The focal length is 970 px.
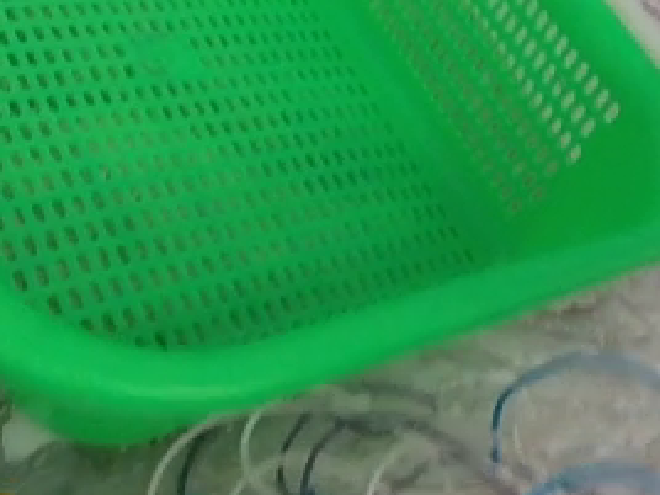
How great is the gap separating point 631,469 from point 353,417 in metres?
0.111

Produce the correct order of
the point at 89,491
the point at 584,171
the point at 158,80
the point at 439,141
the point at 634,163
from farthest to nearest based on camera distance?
the point at 439,141, the point at 158,80, the point at 584,171, the point at 634,163, the point at 89,491

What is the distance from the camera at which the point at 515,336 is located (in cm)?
38.3

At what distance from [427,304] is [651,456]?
0.550 feet

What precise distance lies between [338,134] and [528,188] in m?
0.083

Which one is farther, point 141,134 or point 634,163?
point 141,134

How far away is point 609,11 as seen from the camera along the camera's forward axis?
360 mm

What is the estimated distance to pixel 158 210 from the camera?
0.358 m

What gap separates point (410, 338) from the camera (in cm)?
24.2

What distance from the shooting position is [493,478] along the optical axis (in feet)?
1.115

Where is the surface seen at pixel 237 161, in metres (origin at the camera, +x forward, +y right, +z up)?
(0.384, -0.034, 0.034)

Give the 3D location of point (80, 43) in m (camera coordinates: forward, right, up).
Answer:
(0.394, -0.096, 0.080)

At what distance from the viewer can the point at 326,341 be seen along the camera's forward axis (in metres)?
0.234

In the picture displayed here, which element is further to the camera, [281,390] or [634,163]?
[634,163]

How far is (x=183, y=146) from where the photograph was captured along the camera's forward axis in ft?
1.243

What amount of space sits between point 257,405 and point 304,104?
213 mm

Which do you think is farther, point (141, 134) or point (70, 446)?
point (141, 134)

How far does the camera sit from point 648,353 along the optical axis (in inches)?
15.76

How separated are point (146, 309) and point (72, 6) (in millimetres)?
143

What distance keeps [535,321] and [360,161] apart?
0.098m

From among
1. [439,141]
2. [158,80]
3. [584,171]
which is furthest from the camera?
[439,141]

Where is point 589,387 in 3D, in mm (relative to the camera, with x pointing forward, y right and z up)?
(378, 103, -56)

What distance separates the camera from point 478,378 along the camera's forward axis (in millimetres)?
364
